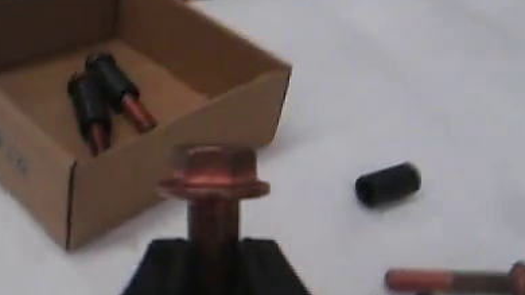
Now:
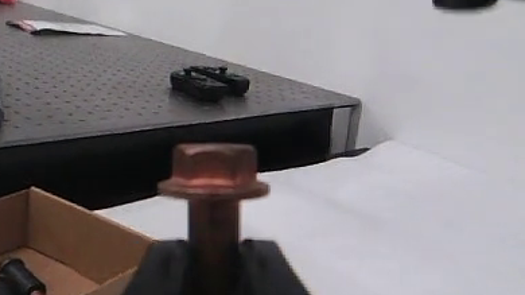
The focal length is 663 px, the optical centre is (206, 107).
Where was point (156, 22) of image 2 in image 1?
out of view
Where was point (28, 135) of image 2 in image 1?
out of view
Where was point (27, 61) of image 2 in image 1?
out of view
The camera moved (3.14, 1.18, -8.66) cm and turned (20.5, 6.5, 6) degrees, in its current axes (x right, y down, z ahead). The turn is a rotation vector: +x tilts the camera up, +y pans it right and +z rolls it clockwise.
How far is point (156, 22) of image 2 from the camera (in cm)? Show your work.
Same point in image 1: out of view, so can't triangulate
Depth ~ 130.8 cm
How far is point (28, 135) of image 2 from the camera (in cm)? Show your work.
Same point in image 1: out of view, so can't triangulate
Depth ~ 62.9 cm
